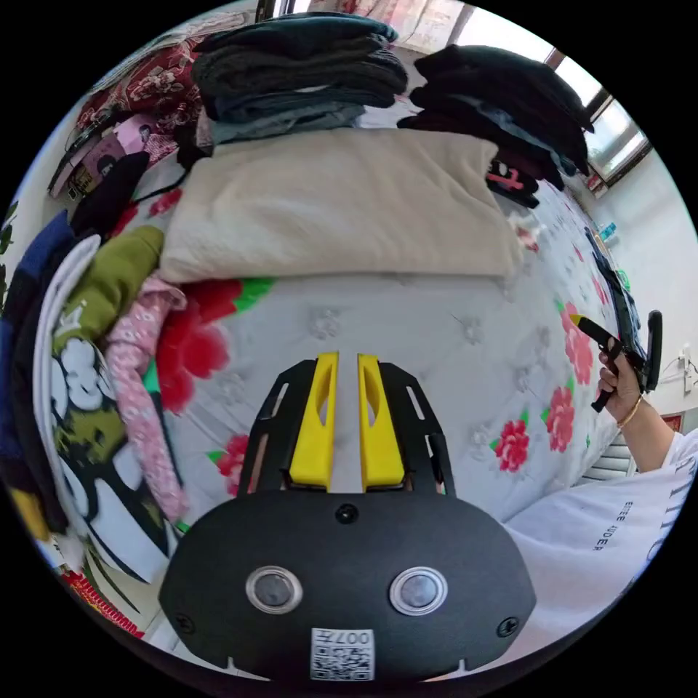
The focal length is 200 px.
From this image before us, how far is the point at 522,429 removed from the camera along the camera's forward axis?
234mm

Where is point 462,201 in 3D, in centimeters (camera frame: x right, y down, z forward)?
(18.5, -25.8, 25.5)

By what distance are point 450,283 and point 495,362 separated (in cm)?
12.7

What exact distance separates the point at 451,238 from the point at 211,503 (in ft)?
1.448

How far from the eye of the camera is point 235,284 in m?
0.209

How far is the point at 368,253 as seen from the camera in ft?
0.694

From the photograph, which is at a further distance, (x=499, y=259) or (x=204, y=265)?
(x=499, y=259)

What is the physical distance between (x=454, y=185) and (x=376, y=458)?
419mm

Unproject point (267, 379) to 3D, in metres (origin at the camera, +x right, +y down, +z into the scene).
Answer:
(-0.087, 0.024, 0.198)

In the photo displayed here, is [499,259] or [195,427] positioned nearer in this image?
[195,427]

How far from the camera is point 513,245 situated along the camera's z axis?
24.1 centimetres

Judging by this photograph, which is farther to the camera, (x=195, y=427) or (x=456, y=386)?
(x=456, y=386)

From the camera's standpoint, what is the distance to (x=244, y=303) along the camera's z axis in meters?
0.207

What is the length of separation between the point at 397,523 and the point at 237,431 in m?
0.194

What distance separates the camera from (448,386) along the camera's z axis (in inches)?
8.94

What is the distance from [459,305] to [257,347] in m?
0.258

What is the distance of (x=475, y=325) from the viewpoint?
0.251 metres

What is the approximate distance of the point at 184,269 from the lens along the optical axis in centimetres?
15.7

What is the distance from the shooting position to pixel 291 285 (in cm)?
22.0

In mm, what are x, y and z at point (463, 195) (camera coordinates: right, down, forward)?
(192, -276, 258)

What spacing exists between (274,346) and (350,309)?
0.301ft
